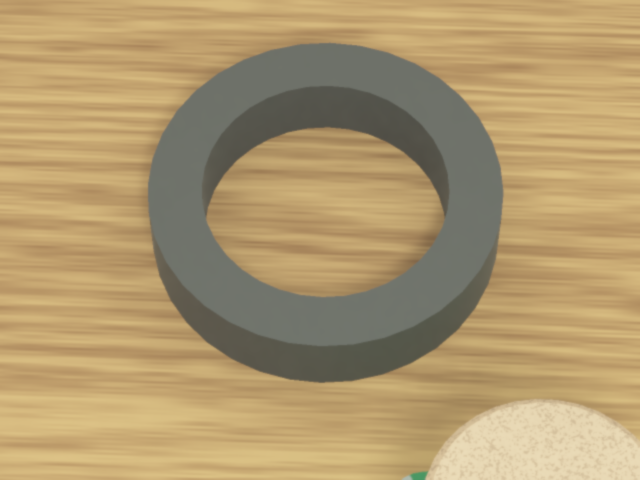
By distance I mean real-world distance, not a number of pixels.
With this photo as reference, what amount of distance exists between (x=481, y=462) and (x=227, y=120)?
0.182 metres

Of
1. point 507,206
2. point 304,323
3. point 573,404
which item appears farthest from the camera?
point 507,206

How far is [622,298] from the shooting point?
71.3 cm

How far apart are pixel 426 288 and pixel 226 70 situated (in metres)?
0.100

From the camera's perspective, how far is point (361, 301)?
685 mm

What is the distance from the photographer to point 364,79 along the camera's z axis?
2.379ft

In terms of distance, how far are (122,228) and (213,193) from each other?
1.23 inches

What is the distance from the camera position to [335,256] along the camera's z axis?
28.36 inches

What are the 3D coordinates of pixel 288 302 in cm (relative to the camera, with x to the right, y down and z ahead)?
(-0.9, 1.9, 68.4)

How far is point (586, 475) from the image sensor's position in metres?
0.575

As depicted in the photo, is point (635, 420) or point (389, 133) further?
point (389, 133)

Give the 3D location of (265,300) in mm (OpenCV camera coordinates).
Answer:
(-16, 18, 685)

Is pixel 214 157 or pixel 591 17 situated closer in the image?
pixel 214 157

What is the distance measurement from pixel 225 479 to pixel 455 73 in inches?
6.41

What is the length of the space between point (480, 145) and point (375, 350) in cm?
7.6

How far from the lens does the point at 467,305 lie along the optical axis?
70.0 cm

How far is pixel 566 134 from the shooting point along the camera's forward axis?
0.743 meters

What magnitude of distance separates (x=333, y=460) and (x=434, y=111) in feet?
0.380

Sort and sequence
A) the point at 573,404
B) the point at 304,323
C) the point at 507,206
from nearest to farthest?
the point at 573,404
the point at 304,323
the point at 507,206

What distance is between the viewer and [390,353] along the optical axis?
2.261ft

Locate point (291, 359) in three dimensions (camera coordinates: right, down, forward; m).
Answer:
(-0.009, 0.036, 0.687)

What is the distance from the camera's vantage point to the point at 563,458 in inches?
22.75

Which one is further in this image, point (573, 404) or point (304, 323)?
point (304, 323)
